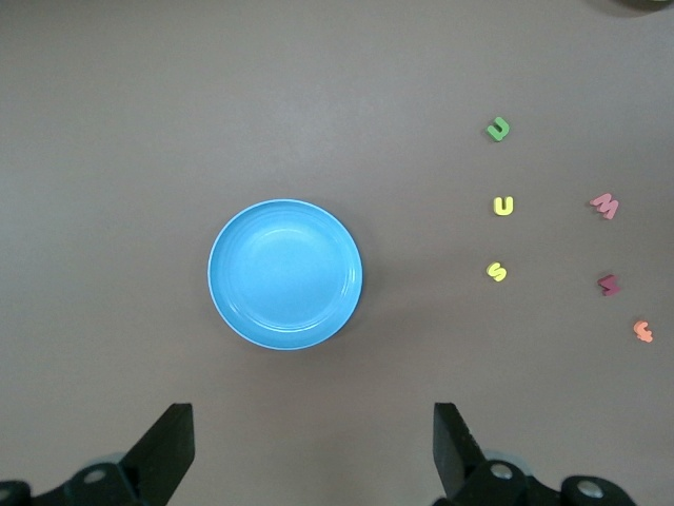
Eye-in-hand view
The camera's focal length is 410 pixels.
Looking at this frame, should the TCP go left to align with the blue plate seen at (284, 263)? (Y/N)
Y.
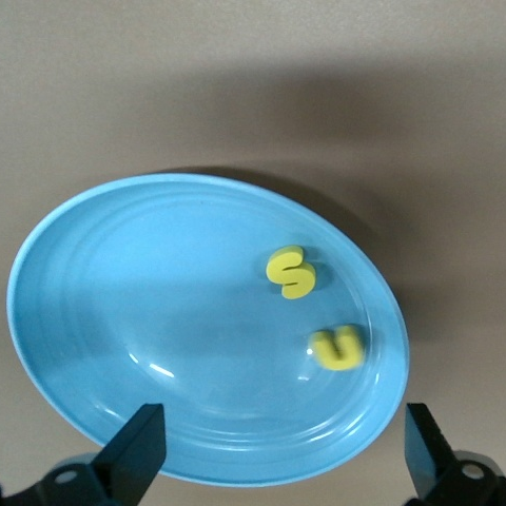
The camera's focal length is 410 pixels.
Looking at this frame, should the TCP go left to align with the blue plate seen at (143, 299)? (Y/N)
Y.
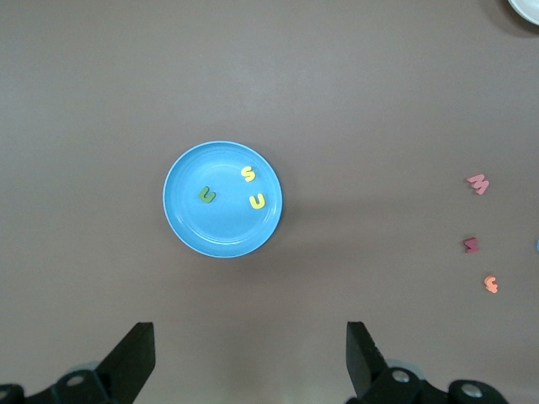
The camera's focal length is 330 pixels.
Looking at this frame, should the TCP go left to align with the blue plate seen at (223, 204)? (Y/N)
Y.
